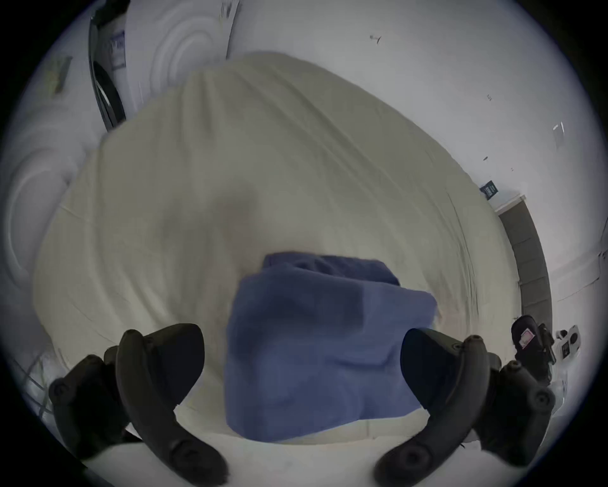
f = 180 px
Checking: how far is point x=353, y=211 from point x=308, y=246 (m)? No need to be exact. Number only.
0.09
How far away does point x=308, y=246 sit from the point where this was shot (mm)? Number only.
196
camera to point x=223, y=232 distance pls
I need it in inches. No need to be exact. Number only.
7
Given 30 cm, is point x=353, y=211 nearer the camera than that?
yep
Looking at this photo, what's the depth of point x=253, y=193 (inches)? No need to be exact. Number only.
8
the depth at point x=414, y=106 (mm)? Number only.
619
